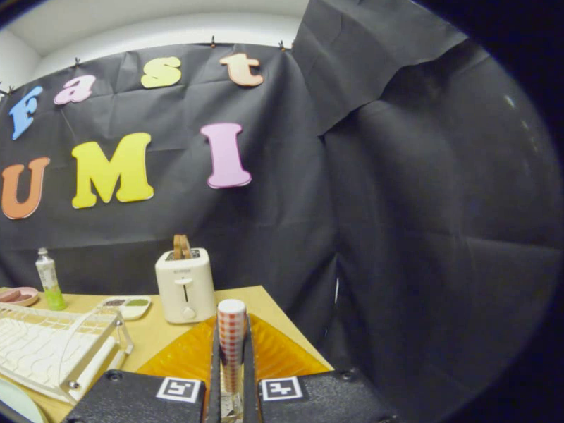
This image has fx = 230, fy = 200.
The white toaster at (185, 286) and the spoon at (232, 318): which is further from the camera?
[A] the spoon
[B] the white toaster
B

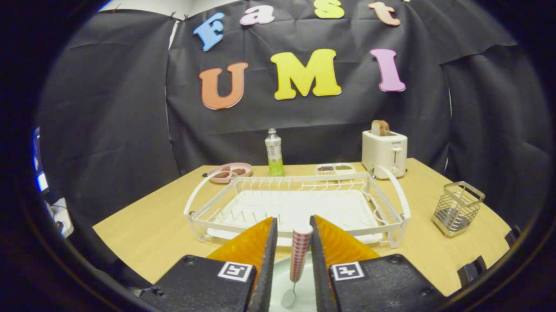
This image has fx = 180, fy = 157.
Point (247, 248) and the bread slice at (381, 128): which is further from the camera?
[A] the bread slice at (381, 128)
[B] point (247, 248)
A

